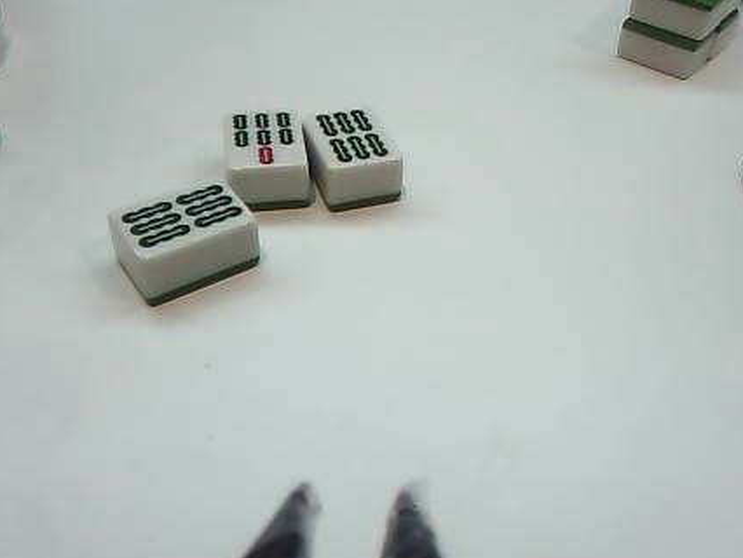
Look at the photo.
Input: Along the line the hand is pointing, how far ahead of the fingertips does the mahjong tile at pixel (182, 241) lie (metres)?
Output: Approximately 0.167 m.
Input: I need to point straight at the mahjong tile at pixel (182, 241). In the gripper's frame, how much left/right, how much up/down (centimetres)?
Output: It's 7.7 cm left and 6.2 cm down in the gripper's frame.
